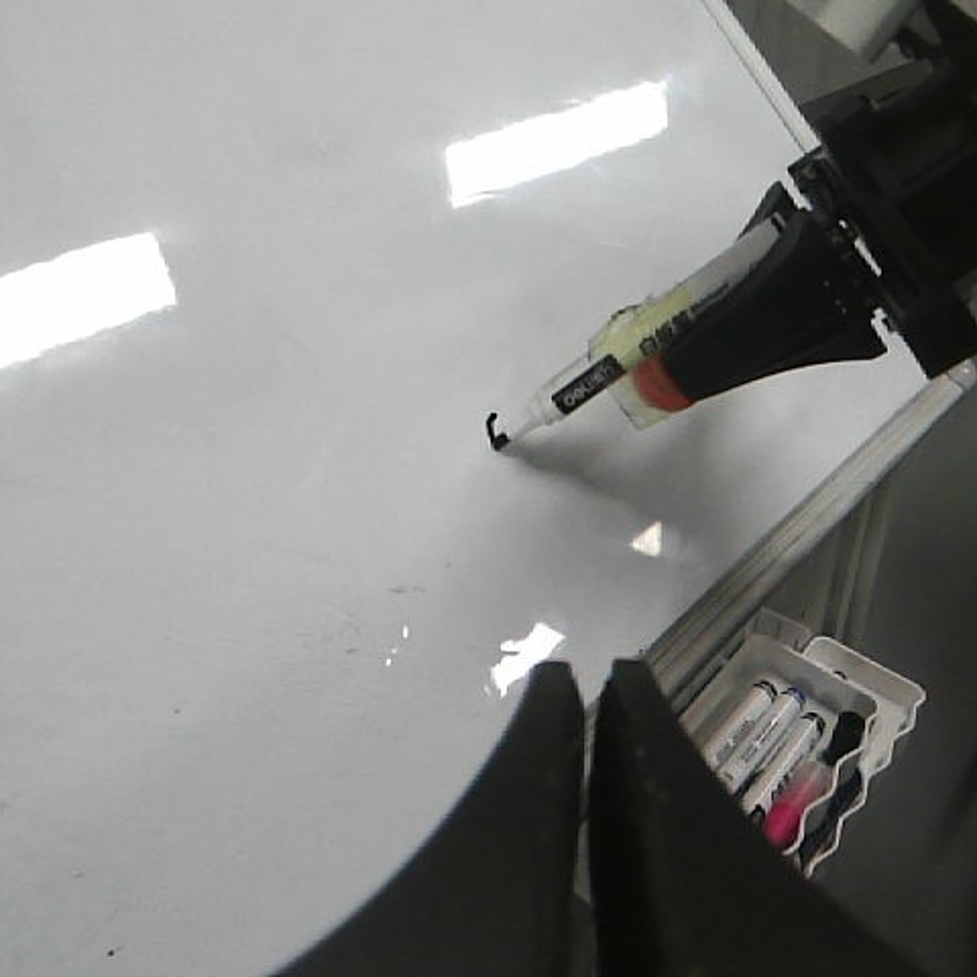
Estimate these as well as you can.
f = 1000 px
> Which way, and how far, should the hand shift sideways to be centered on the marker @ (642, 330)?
From here, 21 mm right.
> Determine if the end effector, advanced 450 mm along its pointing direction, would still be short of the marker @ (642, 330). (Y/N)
N
